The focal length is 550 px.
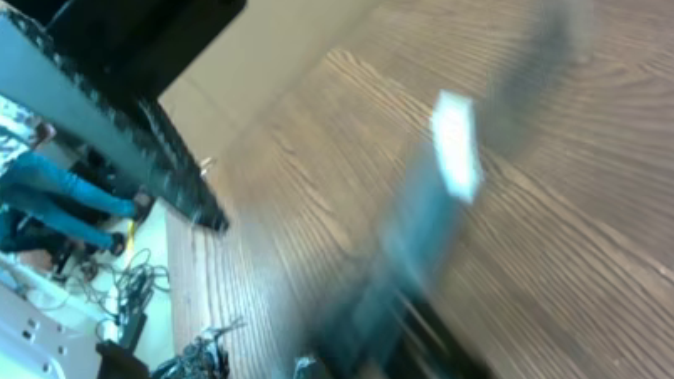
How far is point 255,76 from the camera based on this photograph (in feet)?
3.018

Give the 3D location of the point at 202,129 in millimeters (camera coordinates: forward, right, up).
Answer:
(927, -236, 104)

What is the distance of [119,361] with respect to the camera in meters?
0.430

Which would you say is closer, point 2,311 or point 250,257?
point 2,311

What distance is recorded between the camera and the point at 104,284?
3.230 metres

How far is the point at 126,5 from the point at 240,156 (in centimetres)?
73.5

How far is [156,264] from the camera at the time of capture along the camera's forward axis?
9.894ft

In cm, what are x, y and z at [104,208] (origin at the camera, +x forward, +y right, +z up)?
(344.9, -153.9, -13.0)

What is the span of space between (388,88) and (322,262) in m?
0.264

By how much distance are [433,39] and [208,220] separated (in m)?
0.651

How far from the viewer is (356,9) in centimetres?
93.3

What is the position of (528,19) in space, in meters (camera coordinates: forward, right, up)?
(0.624, 0.209, 0.188)

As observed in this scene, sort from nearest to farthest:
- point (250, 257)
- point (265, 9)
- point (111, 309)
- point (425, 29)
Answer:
point (250, 257)
point (425, 29)
point (265, 9)
point (111, 309)

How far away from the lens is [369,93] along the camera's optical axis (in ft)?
2.465

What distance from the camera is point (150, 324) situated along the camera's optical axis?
261.6cm

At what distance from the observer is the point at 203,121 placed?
36.29 inches

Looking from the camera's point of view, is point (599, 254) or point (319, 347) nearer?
point (599, 254)

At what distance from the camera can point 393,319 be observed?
0.479 meters

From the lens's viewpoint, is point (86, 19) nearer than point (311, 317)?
Yes

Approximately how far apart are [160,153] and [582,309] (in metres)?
0.338

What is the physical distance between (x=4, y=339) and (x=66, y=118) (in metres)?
0.303

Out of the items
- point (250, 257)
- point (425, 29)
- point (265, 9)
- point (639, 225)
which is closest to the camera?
point (639, 225)
